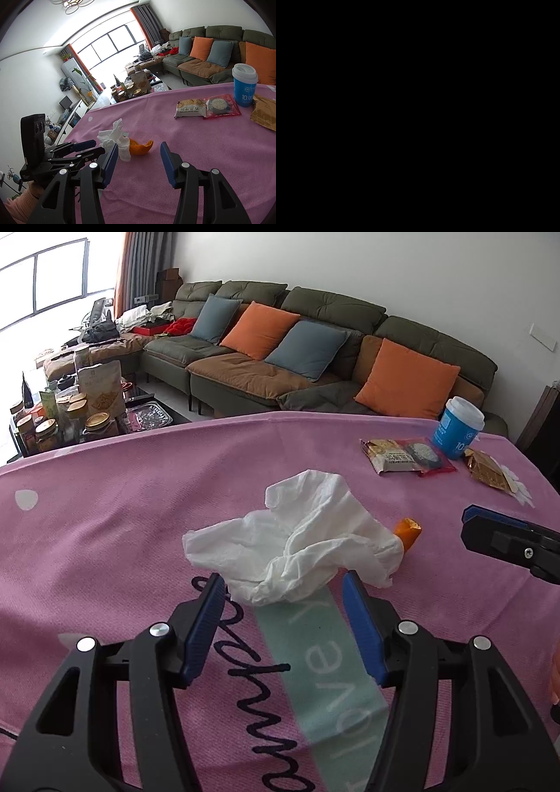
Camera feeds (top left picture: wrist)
### Find the distance between the orange peel at <140, 146> and the camera. In meters, please. Leave out the unit.
0.159

### Tell me the distance from the viewpoint to the red snack packet at <220, 105>. In meters, please. Leave out the unit.
0.154

### How much more depth does pixel <184, 71> have than the cracker packet at <189, 107>, in meters? Leave out the unit.
1.002

### How far is the cracker packet at <189, 107> from the orange peel at <140, 146>, in meters? Leave out the unit.
0.113

### So how far is pixel <114, 197> from pixel <228, 127>, in meters? Leave out the unit.
0.215

### camera to pixel <228, 127> distance pls
In meters, please. Leave out the unit.
0.126

### Could you tell me how far apart the red snack packet at <220, 105> and pixel <104, 74> really are, in meters? Leave out the unit.
4.876

### depth check: pixel <66, 88> vs pixel <104, 74>, which is farther
pixel <104, 74>

